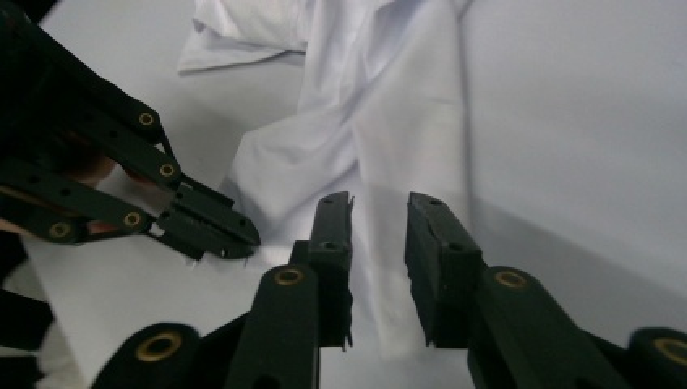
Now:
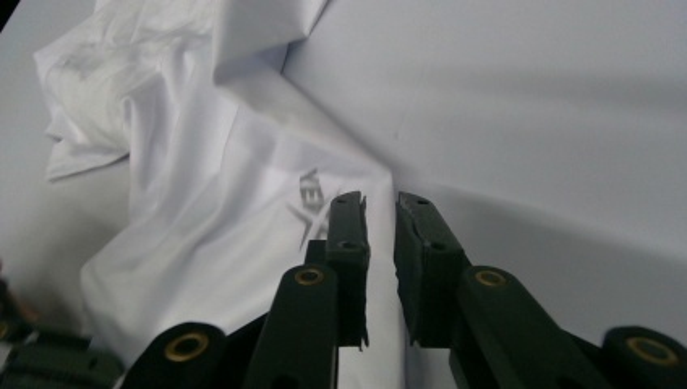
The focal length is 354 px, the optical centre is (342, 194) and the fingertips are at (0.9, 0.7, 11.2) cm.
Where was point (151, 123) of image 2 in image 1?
[330, 20]
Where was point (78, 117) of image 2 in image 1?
[237, 4]
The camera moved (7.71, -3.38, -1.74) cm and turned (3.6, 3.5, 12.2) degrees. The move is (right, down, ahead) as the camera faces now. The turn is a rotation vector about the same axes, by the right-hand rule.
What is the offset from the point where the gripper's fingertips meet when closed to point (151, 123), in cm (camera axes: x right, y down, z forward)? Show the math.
In image 1: (330, 20)
Lens distortion: small
Corrected for the turn = (330, 20) rotated by (-3.6, -3.5, -12.2) degrees = (276, 54)
Parallax in x = 276 - 151 = 125 px
Pixels from centre = 276 - 342 = -66 px
Depth = (focal length * move right - pixels from centre * move ahead) / parallax = (354 * 7.71 - (-66) * (-1.74)) / 125 = (2729.34 - 114.84) / 125 = 2614.5 / 125 = 20.9 cm
Right of the camera: about -11.4 cm
Down from the camera: about -4.2 cm
From the fingertips = (right, down, depth) - fingertips = (-11.4, -4.2, 20.9) - (0.9, 0.7, 11.2) = (-12.3, -4.9, 9.7) cm
Between the fingers? no
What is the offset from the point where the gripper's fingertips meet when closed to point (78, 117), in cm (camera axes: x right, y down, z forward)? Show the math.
In image 1: (237, 4)
Lens distortion: small
Corrected for the turn = (237, 4) rotated by (-3.6, -3.5, -12.2) degrees = (181, 56)
Parallax in x = 181 - 78 = 103 px
Pixels from centre = 181 - 342 = -161 px
Depth = (focal length * move right - pixels from centre * move ahead) / parallax = (354 * 7.71 - (-161) * (-1.74)) / 103 = (2729.34 - 280.14) / 103 = 2449.2 / 103 = 23.8 cm
Right of the camera: about -18.0 cm
Down from the camera: about -5.2 cm
From the fingertips = (right, down, depth) - fingertips = (-18.0, -5.2, 23.8) - (0.9, 0.7, 11.2) = (-18.9, -5.9, 12.6) cm
Between the fingers? no
